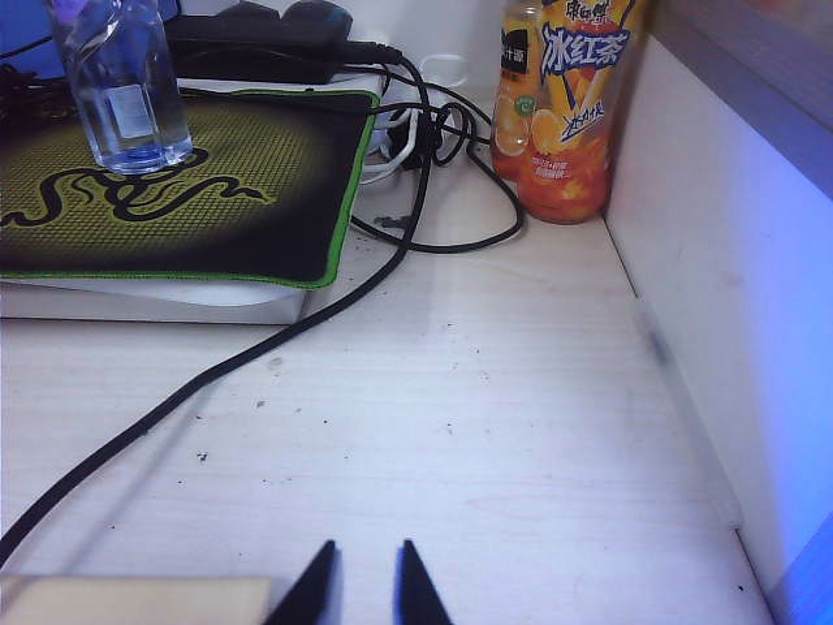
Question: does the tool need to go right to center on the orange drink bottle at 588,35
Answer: Yes.

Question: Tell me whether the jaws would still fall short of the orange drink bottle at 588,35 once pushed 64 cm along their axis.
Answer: No.

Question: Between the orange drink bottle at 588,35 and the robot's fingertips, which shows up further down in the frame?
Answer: The robot's fingertips.

